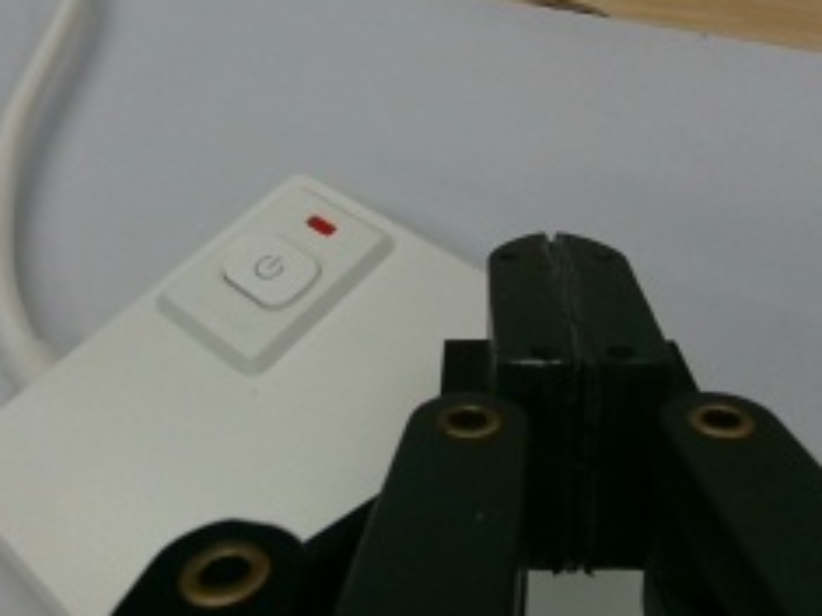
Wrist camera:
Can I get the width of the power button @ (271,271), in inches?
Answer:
About 0.5 inches.
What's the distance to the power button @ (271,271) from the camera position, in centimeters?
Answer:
About 14.3 centimeters.
